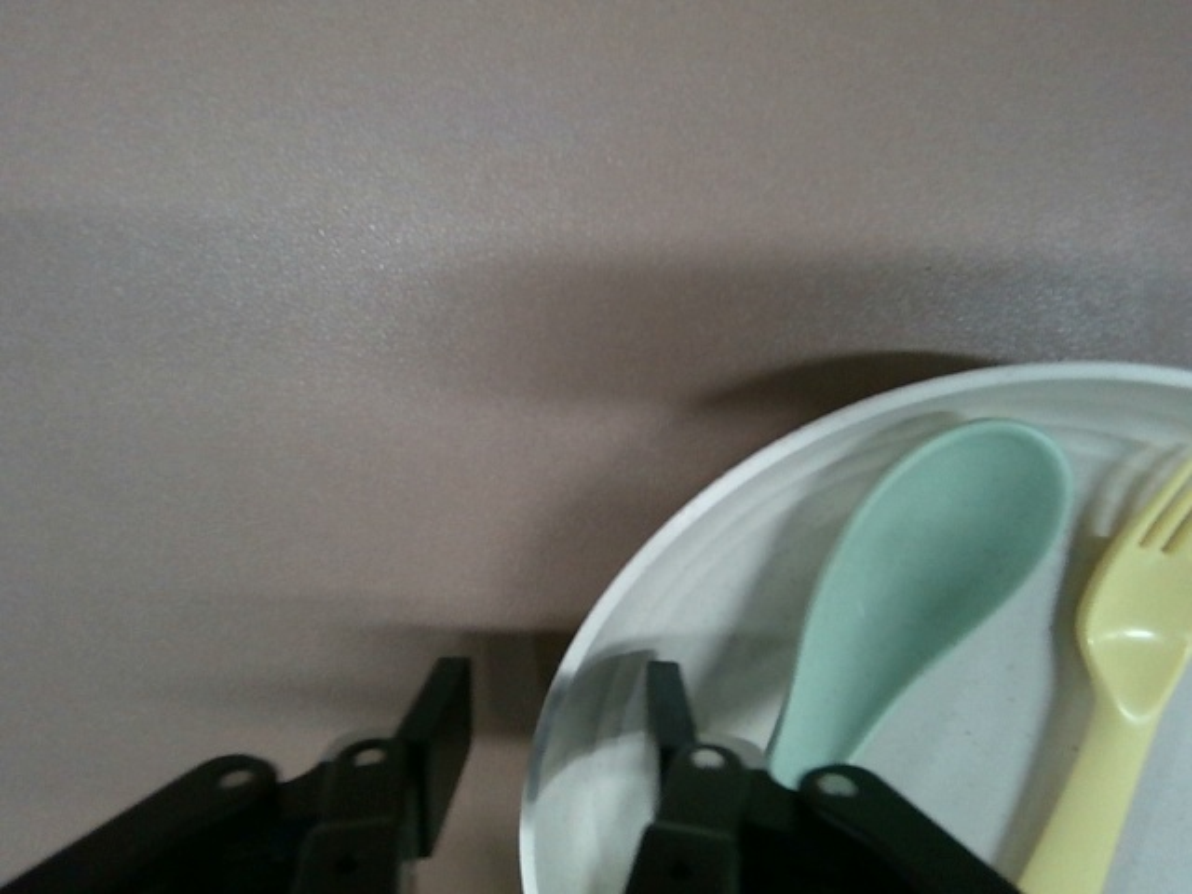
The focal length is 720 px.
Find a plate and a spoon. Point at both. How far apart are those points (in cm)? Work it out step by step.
Plate: pixel (747, 557), depth ≈ 15.5 cm
Spoon: pixel (934, 557), depth ≈ 14.2 cm
Offset across the image ≈ 3.4 cm
Depth offset = 15.5 - 14.2 = 1.3 cm
Straight-line distance = √(offset across the image² + depth offset²) = √(3.4² + 1.3²) = 3.6 cm
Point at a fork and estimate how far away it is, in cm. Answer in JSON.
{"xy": [1129, 652], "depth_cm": 14.9}
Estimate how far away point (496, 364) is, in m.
0.15
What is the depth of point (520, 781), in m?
0.17
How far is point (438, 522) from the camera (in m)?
0.16
